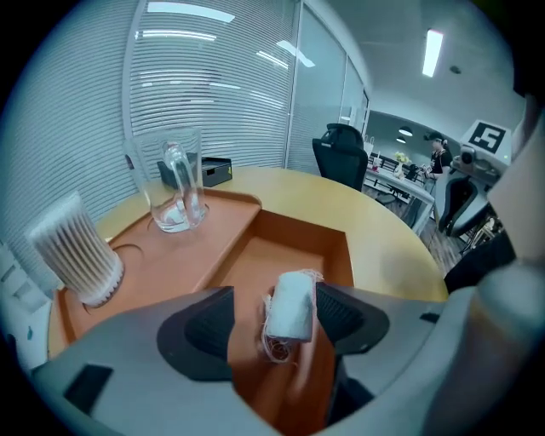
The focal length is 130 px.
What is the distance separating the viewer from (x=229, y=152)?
2.462 feet

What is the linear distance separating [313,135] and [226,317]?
1607mm

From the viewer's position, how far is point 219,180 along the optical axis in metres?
0.435

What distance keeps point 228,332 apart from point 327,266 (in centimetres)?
15.3

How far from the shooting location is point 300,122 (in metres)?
1.018

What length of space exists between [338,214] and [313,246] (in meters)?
0.185

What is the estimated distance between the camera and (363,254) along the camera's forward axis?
20.9 centimetres

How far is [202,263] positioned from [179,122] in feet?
2.534

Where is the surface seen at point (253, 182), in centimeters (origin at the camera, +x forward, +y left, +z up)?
(47.4, 8.4, 13.8)

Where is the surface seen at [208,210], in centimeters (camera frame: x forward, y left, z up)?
(15.9, 8.9, 1.1)

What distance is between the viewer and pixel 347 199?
42.1cm

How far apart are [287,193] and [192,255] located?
0.345m

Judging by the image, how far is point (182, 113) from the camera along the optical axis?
1.487 ft

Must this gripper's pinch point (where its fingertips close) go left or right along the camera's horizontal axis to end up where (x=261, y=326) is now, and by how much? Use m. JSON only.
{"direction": "left", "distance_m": 0.023}

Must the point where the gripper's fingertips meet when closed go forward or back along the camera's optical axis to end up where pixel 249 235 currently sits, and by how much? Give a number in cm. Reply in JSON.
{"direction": "forward", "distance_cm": 8.1}

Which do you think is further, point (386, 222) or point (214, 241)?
point (386, 222)

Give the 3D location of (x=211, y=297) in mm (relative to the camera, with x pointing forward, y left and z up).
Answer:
(63, 37, -46)

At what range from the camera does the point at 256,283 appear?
149 millimetres

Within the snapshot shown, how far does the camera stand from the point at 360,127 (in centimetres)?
227.7

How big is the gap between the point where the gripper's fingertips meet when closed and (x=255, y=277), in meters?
0.061

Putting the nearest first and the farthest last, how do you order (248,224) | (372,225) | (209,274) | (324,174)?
(209,274), (248,224), (372,225), (324,174)

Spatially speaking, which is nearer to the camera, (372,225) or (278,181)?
(372,225)

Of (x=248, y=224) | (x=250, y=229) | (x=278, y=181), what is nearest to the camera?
(x=248, y=224)

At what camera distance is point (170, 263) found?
9.1 cm

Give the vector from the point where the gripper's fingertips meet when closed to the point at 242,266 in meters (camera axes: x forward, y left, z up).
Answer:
(0.056, 0.053, -0.011)

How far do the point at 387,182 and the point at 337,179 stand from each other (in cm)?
83.9

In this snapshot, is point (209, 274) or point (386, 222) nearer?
point (209, 274)
